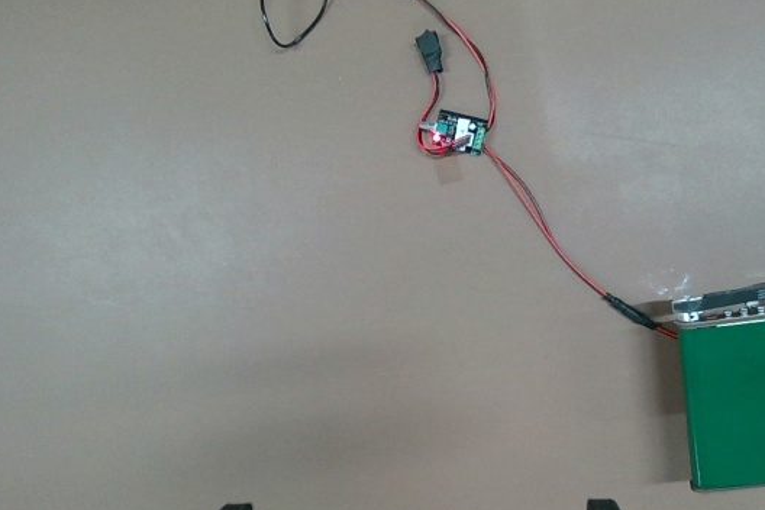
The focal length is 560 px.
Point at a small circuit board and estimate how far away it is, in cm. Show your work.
Pixel: (460, 129)
Edge pixels: (435, 126), (482, 138)
Size in pixels = √((482 - 435)² + (138 - 126)²) = 49 px
Real size ≈ 4.8 cm
Distance = focal length · real size / size in pixels = 560 · 4.8 / 49 = 54.9 cm
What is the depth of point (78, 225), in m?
0.59
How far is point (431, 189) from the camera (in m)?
0.56
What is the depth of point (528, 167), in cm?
55.4
